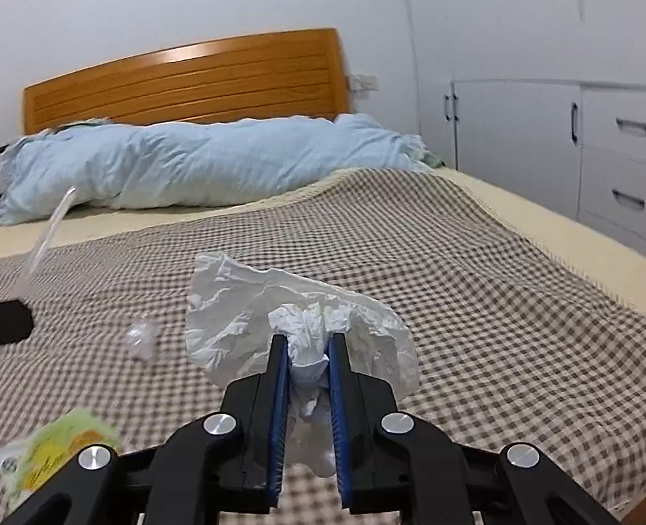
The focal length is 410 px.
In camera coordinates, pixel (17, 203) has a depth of four feet.
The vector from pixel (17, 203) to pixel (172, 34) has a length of four feet.
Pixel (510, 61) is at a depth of four feet.
